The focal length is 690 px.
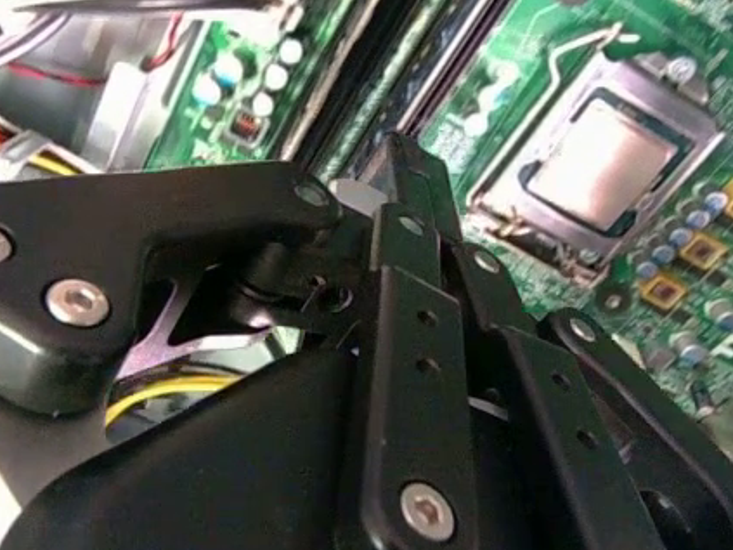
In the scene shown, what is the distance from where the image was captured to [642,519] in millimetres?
81

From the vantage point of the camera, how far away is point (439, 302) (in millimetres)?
102

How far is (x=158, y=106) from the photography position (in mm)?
213

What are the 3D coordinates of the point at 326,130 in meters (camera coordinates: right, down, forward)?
(-0.012, -0.042, 0.196)

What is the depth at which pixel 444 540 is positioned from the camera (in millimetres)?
66

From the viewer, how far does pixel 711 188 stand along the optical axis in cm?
20.5

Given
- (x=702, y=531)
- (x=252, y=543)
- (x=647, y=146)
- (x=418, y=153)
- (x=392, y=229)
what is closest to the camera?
(x=252, y=543)

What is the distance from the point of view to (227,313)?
0.376ft

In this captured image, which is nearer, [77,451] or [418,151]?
[77,451]

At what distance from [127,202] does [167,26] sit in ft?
0.427

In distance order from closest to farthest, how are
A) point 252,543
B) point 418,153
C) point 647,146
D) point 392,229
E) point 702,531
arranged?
point 252,543 → point 702,531 → point 392,229 → point 418,153 → point 647,146

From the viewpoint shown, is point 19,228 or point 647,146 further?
point 647,146

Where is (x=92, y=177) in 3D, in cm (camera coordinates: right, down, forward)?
(-3.8, -1.3, 9.4)

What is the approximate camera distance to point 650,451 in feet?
0.353

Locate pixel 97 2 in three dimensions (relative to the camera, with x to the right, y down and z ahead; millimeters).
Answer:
(-56, -56, 136)

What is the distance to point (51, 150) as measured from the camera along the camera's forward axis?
19.9 cm

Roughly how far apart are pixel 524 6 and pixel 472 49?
1.8 centimetres

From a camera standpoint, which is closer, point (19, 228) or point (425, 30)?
point (19, 228)

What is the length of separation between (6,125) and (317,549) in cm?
17.6

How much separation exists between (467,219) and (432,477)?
0.501 feet

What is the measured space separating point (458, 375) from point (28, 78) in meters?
0.191

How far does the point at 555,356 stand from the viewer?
0.103 meters

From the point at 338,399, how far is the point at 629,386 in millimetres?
56
